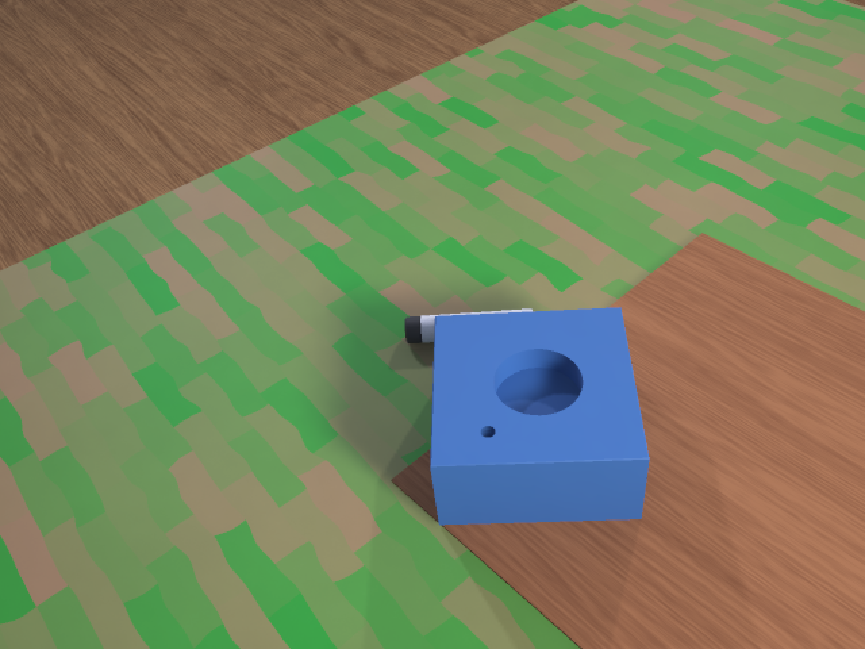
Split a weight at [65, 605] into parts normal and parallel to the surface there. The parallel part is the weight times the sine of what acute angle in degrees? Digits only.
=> 0
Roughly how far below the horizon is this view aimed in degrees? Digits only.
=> 44
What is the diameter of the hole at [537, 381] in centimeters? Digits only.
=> 4
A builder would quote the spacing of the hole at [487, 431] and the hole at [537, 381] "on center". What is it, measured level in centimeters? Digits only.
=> 4
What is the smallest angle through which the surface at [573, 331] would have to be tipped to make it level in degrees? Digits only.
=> 0
